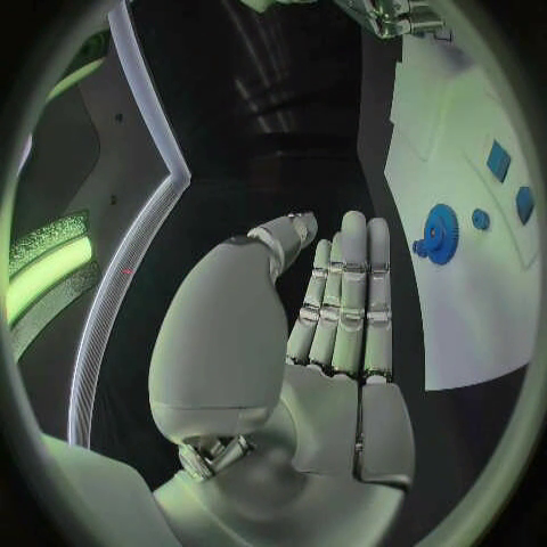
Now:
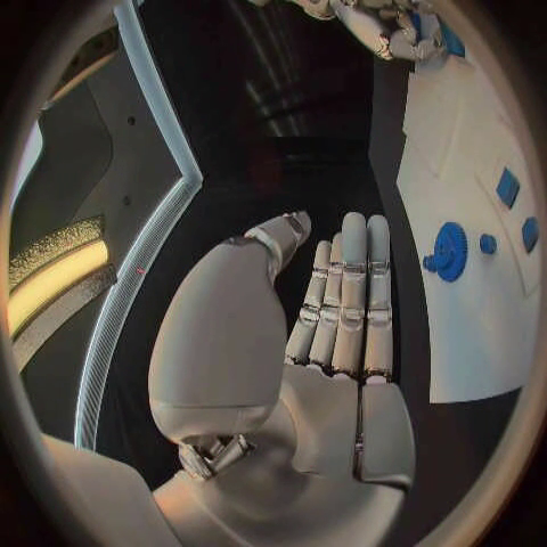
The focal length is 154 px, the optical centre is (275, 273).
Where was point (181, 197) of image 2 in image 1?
[169, 196]
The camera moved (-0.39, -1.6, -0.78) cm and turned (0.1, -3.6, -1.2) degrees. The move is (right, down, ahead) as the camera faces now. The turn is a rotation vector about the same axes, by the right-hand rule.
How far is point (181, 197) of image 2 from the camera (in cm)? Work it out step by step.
In image 1: (169, 196)
Lens distortion: too large to triangulate
Depth: about 123.1 cm
